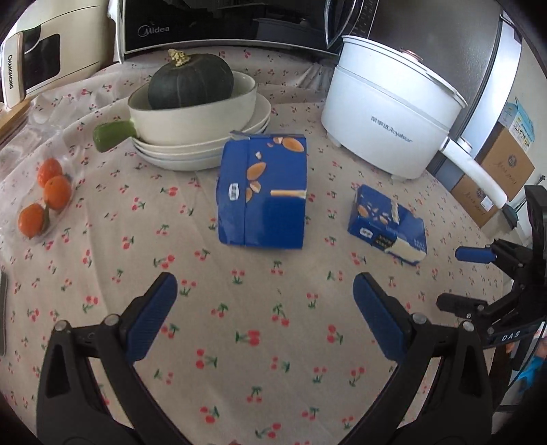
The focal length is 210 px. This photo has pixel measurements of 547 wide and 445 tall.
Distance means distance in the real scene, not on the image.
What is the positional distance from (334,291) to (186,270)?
11.8 centimetres

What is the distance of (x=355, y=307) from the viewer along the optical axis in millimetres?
147

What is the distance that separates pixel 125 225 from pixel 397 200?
0.324 metres

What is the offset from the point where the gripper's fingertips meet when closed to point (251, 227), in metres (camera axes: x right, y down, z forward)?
(-0.010, -0.025, 0.034)

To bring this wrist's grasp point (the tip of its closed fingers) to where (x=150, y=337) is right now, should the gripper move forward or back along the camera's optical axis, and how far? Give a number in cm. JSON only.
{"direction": "back", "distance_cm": 6.2}

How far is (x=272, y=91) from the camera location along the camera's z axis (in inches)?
13.72

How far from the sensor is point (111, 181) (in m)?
0.185

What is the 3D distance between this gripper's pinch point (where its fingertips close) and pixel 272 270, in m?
0.035

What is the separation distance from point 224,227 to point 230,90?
5.89 inches

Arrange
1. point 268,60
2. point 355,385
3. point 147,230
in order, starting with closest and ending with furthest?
point 355,385 < point 147,230 < point 268,60

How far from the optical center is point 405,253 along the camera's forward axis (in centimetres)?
17.1

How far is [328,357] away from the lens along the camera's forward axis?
0.124 meters

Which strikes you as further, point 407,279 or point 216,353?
point 407,279

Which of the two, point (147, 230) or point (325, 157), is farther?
point (325, 157)

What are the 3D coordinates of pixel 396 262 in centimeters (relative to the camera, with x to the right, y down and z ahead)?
(13.3, 4.7, 17.9)

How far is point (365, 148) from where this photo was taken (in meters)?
0.263

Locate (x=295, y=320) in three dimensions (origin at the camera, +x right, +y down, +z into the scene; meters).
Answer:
(0.023, 0.077, 0.140)

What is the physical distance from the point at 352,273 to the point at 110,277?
199 mm

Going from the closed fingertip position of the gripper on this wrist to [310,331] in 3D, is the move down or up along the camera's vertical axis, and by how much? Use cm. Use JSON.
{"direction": "down", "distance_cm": 5.1}

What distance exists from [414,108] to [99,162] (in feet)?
1.320

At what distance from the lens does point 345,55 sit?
0.226 metres

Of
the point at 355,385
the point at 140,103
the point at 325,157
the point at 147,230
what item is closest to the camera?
the point at 355,385

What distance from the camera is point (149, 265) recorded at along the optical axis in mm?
144

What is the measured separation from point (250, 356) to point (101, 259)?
14.0 centimetres

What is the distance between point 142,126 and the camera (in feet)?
0.545

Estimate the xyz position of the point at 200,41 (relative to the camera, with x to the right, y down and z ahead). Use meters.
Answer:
(-0.085, -0.229, 0.197)

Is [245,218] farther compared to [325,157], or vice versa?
[325,157]
